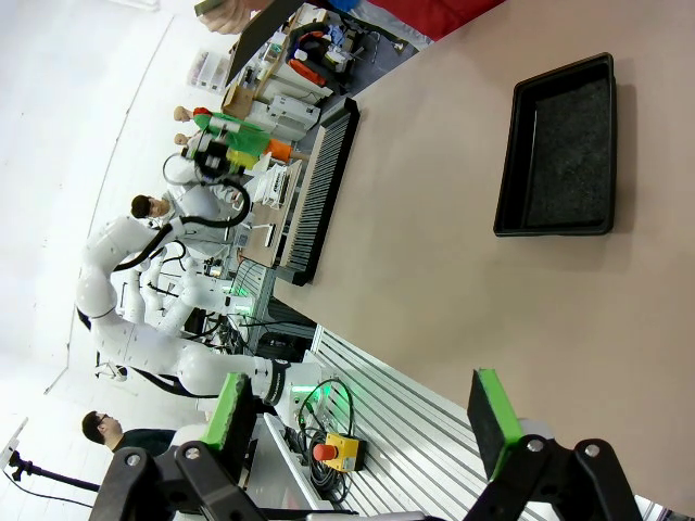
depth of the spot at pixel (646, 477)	19.8 centimetres
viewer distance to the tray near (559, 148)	34.7 centimetres
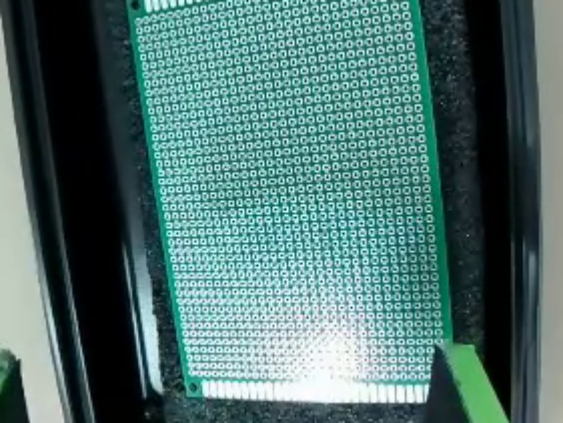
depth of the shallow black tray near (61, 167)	19.2 centimetres
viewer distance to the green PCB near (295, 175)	19.0 centimetres
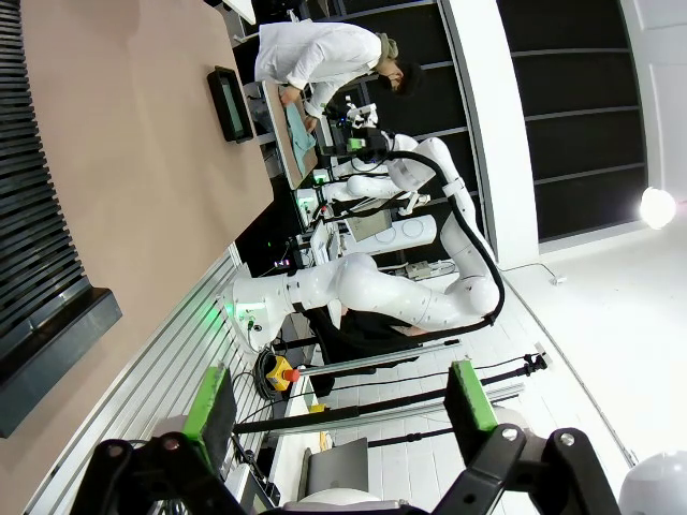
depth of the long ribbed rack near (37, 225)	25.6 centimetres
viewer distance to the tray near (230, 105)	84.6 centimetres
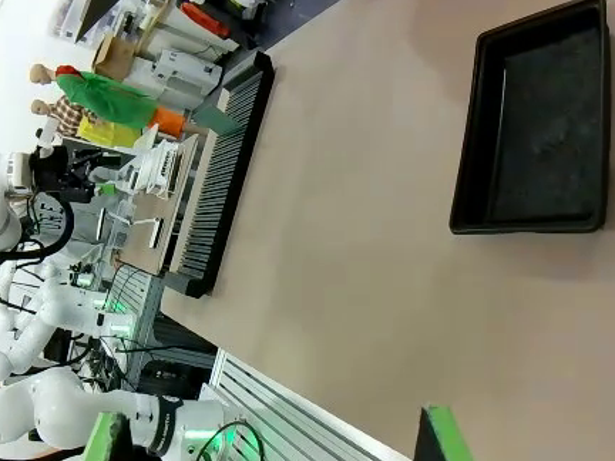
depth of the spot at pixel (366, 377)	47.9 centimetres
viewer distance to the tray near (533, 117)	37.9 centimetres
